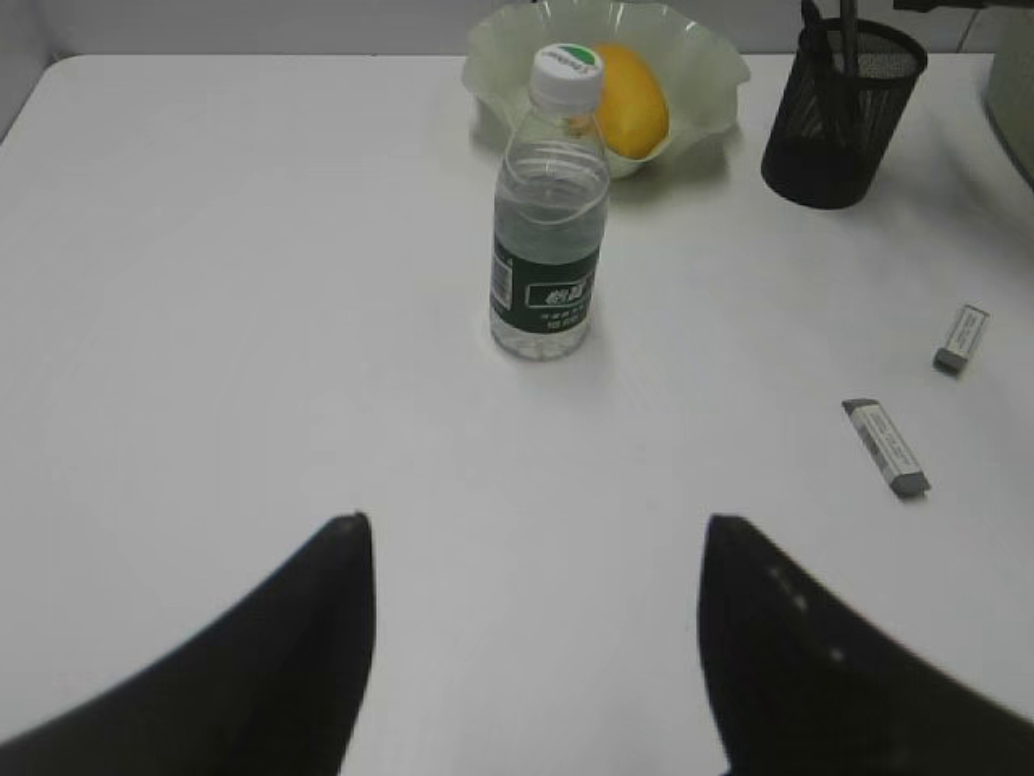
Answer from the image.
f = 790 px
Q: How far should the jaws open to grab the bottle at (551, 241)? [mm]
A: 55mm
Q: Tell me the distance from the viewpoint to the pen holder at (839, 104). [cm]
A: 51.2cm
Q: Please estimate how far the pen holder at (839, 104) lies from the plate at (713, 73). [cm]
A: 11.9cm
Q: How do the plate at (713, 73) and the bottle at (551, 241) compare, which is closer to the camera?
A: the bottle
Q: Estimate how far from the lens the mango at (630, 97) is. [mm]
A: 556mm
